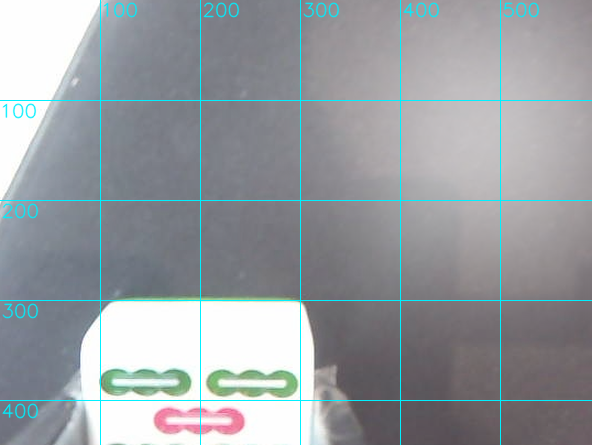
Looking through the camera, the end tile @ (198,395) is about 0.092 meters away.
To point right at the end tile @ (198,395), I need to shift 0.000 meters left and 0.003 meters up.
